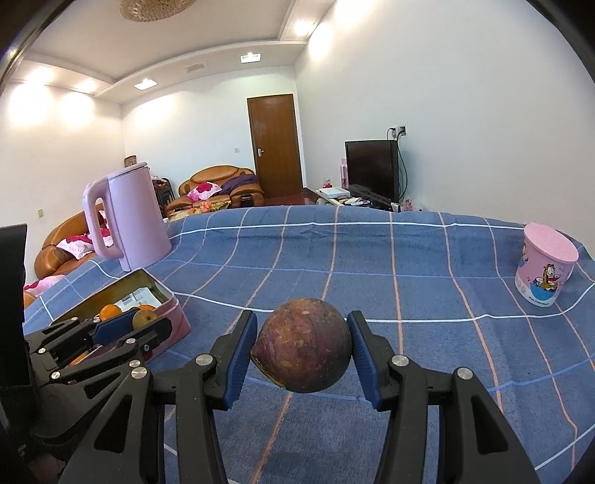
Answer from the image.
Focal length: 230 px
Query: Estimate the distance that separates the surface at (378, 241) and the surface at (297, 233).
Result: Roughly 13.0 centimeters.
Query: Estimate the distance that separates the surface at (329, 294) and the surface at (169, 124).
Result: Roughly 460.3 centimeters.
Query: Estimate the distance that separates the surface at (158, 231) and the surface at (230, 79).
Result: Roughly 436.2 centimeters.
Query: Where along the depth axis is the surface at (378, 241), counting from the camera?
Result: It's 32.9 centimeters away.
Query: Estimate the camera's range to the surface at (230, 79).
Result: 318.3 centimeters, roughly.
